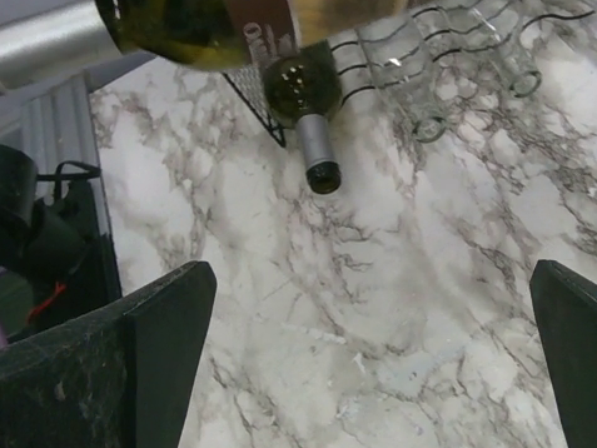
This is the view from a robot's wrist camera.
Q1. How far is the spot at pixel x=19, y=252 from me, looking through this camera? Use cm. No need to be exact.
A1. 51 cm.

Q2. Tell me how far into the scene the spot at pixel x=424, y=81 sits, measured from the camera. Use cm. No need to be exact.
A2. 52 cm.

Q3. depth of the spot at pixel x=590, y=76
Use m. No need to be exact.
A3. 0.44 m.

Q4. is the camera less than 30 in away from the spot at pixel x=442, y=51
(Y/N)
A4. Y.

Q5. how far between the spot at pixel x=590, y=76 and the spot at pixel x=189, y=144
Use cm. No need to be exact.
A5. 41 cm.

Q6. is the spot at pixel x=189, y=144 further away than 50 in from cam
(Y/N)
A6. N.

